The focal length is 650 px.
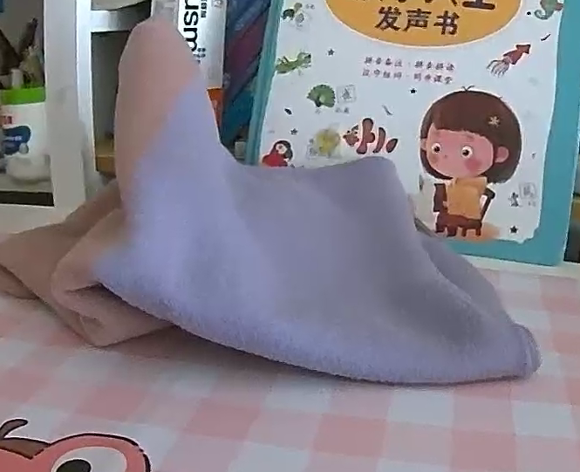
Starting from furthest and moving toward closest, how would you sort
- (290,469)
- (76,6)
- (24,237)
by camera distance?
(76,6)
(24,237)
(290,469)

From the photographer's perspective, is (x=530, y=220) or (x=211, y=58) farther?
(x=211, y=58)

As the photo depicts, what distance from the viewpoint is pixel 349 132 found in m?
0.469

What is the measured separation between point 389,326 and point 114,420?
0.128 metres

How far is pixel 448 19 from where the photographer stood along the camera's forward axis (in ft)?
1.469

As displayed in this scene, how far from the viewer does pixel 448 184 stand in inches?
17.53

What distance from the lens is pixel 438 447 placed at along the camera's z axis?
0.231 metres

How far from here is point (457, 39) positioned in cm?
44.6

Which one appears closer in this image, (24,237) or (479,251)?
(24,237)

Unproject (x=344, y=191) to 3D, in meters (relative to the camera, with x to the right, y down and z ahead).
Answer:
(0.033, -0.028, 0.406)

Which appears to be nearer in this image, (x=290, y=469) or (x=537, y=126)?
(x=290, y=469)

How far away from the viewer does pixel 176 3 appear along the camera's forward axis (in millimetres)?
504

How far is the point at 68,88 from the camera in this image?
53.3 centimetres

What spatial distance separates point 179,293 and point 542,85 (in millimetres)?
301

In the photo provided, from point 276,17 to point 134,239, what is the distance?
0.283 m

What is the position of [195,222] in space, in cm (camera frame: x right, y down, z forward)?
(-4.1, -0.7, 28.3)

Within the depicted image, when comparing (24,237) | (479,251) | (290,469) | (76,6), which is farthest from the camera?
(76,6)

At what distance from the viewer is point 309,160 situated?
478mm

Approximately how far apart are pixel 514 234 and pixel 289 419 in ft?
0.811

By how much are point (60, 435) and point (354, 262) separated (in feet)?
0.584

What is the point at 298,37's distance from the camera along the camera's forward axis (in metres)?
0.484

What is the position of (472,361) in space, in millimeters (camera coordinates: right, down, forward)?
(79, 54, 272)

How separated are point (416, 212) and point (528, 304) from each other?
118 mm
